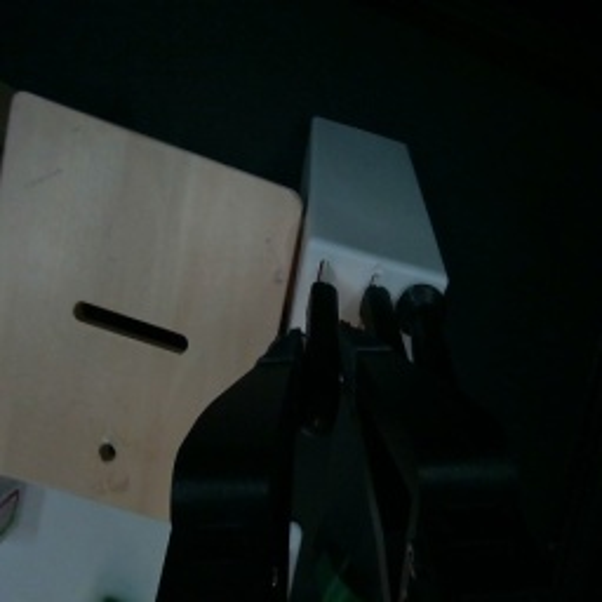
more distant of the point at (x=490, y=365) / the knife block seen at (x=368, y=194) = point at (x=490, y=365)
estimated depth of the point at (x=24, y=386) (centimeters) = 19.8
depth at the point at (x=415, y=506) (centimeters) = 7.2
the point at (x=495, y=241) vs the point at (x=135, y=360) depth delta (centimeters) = 11.4
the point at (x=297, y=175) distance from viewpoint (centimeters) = 30.4
